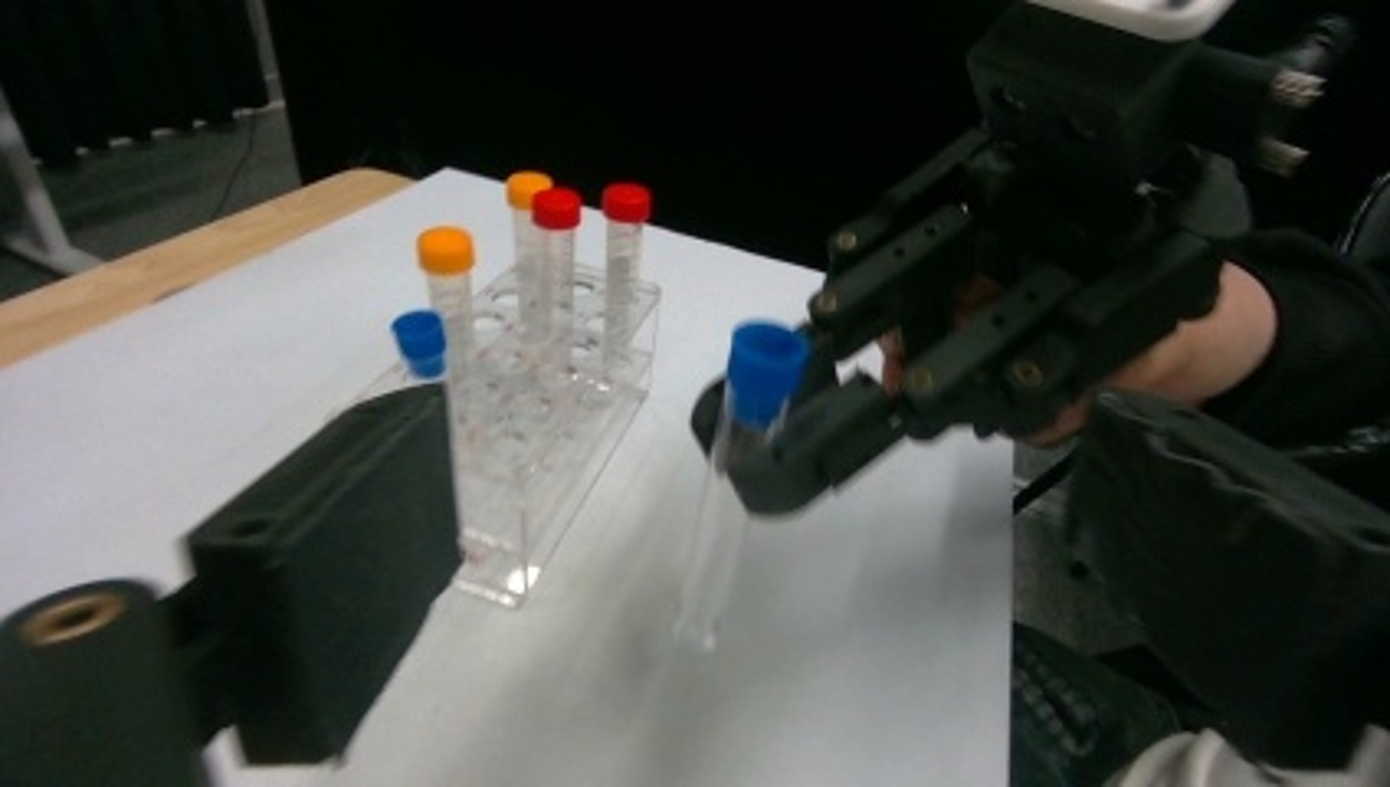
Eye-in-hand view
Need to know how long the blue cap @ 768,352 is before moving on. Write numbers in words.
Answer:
Two centimetres.
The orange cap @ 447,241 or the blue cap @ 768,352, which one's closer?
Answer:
The blue cap.
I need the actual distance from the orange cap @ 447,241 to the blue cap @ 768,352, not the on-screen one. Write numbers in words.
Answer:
Seventeen centimetres.
